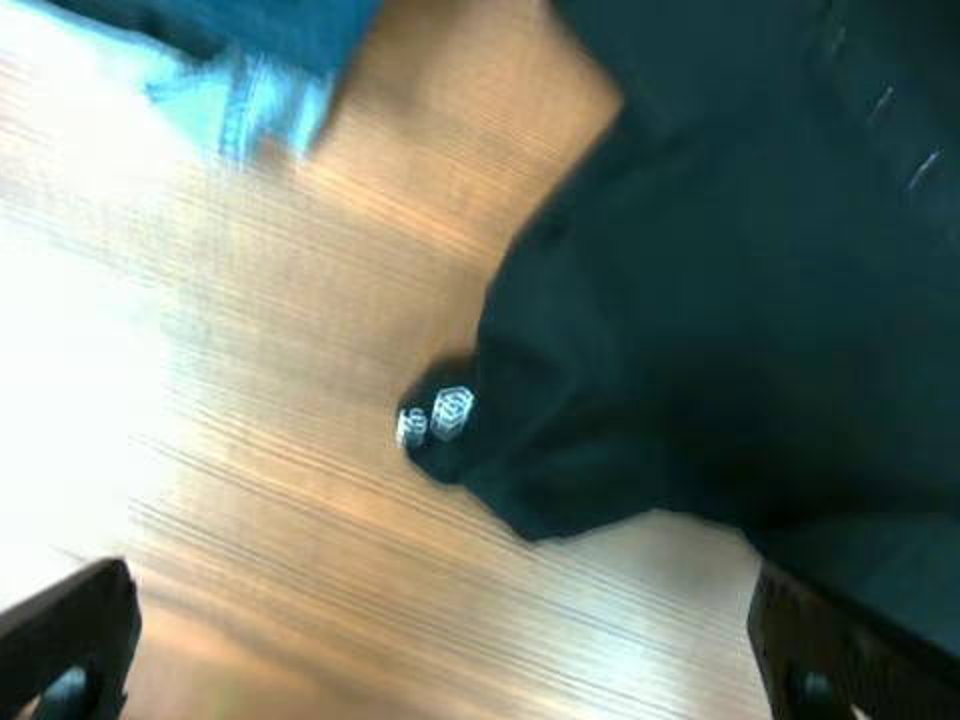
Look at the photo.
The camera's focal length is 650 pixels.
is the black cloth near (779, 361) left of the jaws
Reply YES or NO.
NO
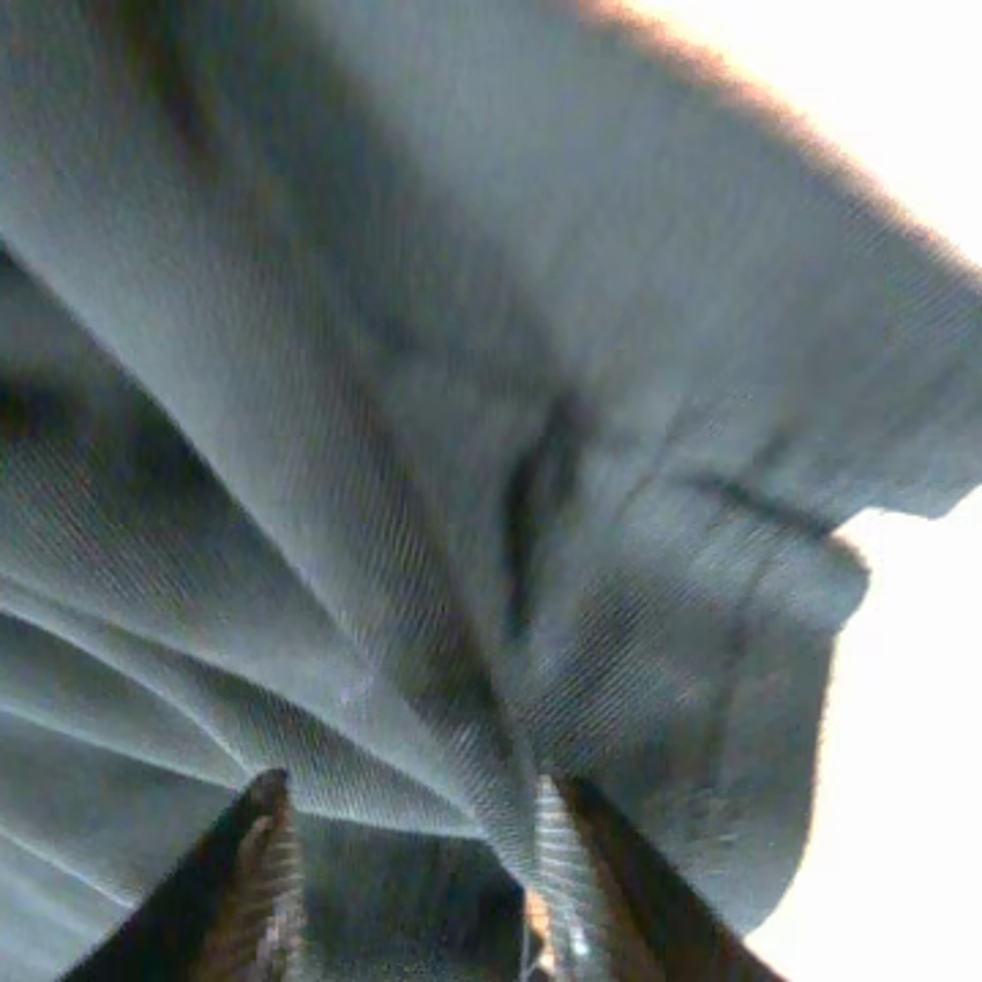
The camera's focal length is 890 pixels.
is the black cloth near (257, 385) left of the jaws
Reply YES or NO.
YES
